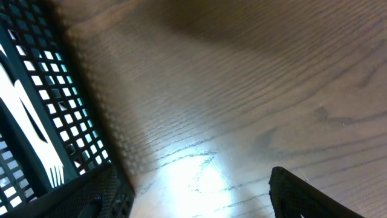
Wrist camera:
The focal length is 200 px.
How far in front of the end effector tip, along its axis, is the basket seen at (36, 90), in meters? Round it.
0.06 meters

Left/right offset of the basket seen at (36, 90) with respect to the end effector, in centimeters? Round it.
left by 11 centimeters

